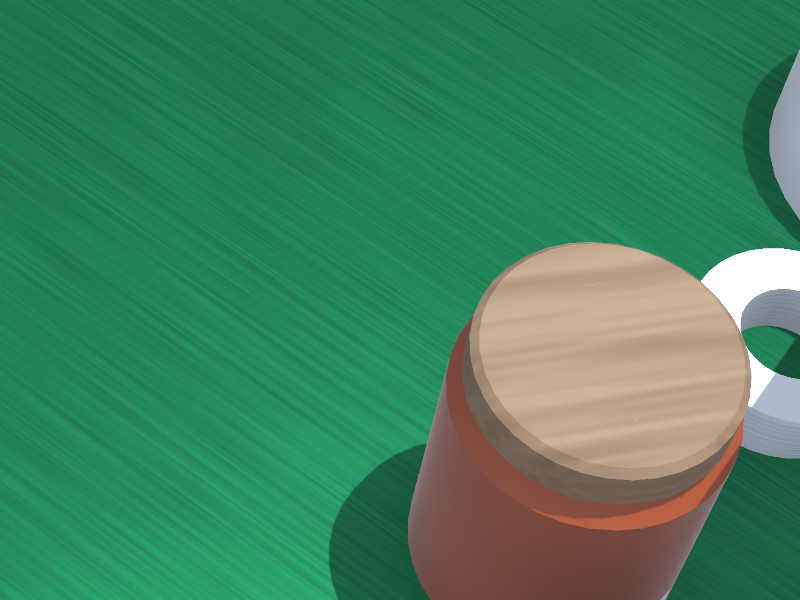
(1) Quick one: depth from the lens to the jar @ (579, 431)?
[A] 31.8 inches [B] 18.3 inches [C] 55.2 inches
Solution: B
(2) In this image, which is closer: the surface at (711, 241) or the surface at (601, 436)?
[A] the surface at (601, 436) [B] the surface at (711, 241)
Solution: A
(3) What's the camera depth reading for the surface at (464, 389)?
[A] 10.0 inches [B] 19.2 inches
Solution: B
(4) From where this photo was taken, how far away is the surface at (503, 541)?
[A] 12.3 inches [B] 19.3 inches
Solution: B
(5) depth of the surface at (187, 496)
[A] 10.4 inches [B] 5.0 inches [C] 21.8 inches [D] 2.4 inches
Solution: C
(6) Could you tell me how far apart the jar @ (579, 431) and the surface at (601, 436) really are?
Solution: 0.2 inches
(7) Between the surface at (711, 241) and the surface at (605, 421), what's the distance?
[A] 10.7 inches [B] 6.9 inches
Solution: B
